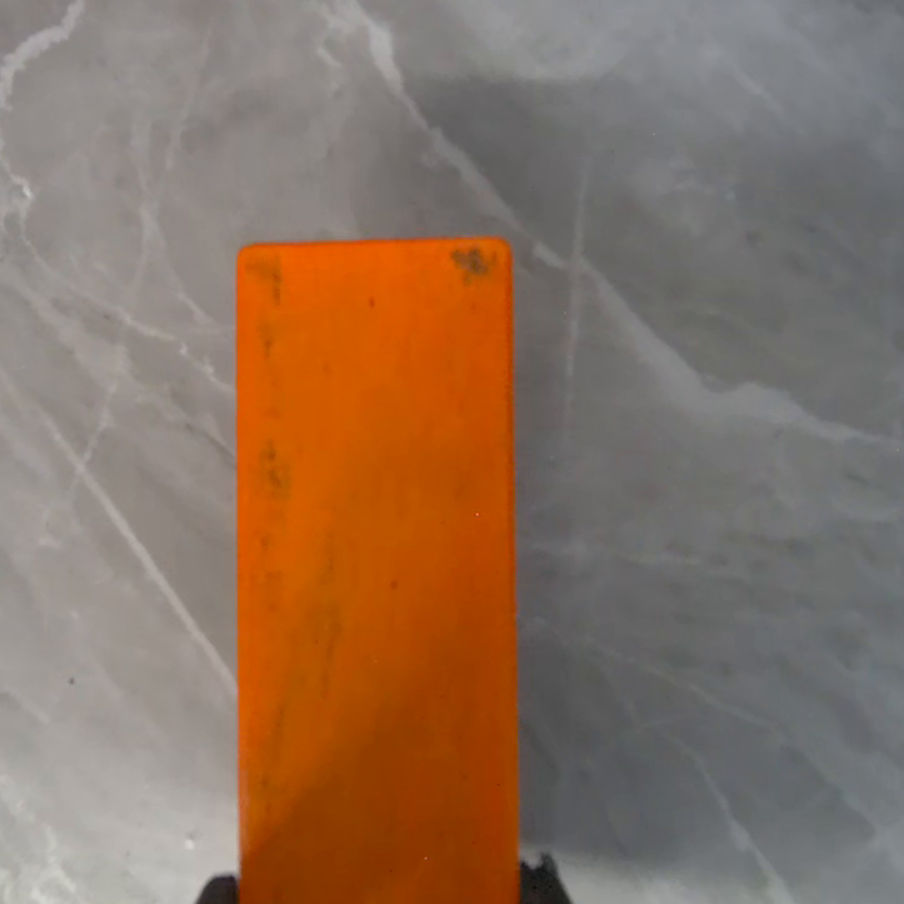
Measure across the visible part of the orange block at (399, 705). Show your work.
Real size ≈ 2.8 cm
Edge pixels: (241, 706), (516, 705)
Size in the image = √((516 − 241)² + (706 − 705)²) = 275 px
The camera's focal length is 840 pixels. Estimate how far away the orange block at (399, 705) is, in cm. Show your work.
Distance from the camera = focal length × real size ÷ size in the image = 840 × 2.8 ÷ 275 = 8.6 cm
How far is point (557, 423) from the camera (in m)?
0.120
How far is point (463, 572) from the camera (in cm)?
8.5
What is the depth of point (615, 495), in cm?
11.9
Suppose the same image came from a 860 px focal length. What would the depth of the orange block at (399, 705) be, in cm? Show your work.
Distance from the camera = focal length × real size ÷ size in the image = 860 × 2.8 ÷ 275 = 8.8 cm
